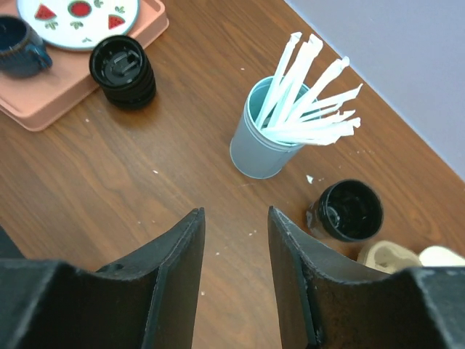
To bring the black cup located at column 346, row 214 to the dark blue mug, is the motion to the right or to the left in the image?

Left.

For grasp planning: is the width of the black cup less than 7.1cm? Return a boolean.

False

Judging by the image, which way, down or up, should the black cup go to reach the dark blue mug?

Up.

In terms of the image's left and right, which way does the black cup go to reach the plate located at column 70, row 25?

Left.

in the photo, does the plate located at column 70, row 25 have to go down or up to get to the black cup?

Down.

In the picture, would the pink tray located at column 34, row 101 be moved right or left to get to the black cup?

Right.

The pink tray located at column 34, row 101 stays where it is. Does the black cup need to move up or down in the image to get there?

Up.

